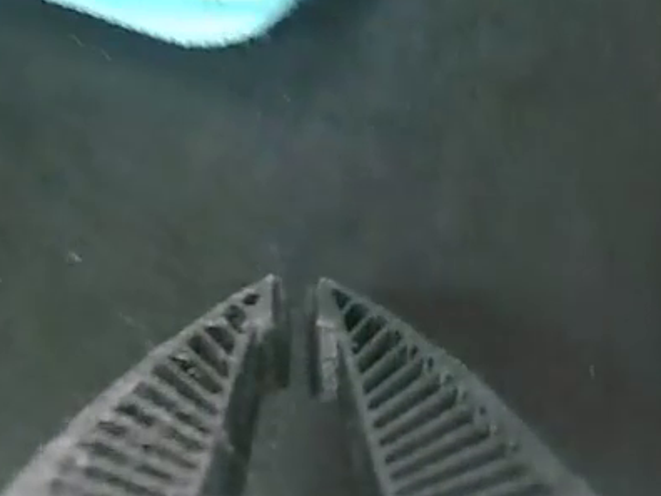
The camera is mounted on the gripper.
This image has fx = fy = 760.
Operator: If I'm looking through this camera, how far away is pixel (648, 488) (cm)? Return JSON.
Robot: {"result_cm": 16.5}
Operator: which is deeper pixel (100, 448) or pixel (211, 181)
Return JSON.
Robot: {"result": "pixel (211, 181)"}
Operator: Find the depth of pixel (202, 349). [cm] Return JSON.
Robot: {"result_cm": 11.4}
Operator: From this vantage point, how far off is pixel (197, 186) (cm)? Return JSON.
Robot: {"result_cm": 17.1}
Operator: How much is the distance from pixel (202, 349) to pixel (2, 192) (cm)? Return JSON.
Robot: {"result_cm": 8.1}
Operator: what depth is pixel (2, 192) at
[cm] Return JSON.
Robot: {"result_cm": 16.9}
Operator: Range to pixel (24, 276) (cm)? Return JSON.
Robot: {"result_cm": 16.7}
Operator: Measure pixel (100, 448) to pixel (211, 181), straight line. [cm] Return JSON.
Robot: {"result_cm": 8.7}
